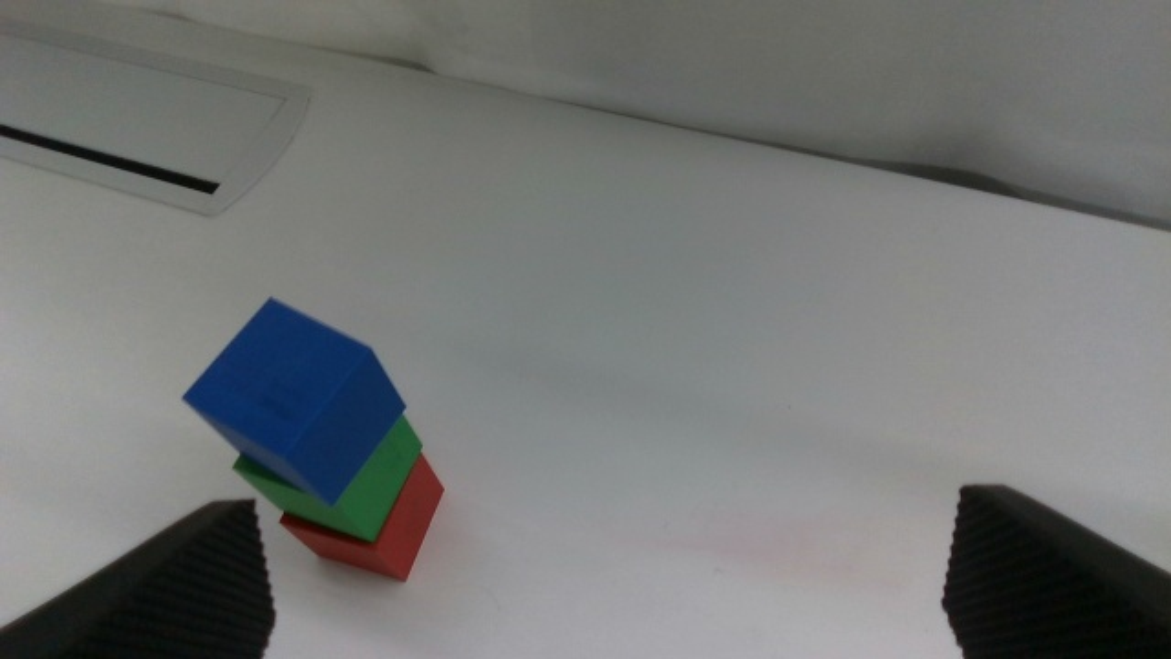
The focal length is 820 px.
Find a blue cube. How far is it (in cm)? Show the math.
Pixel: (295, 394)
Endpoints: (229, 342), (372, 451)
Size in the image = √((372 − 229)² + (451 − 342)²) = 180 px
Actual size ≈ 6.9 cm
Distance from the camera = focal length × actual size ÷ size in the image = 820 × 6.9 ÷ 180 = 31.4 cm
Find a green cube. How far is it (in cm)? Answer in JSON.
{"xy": [355, 515], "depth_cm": 34.7}
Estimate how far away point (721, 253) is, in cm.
50.5
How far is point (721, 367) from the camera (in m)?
0.46
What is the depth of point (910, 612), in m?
0.39
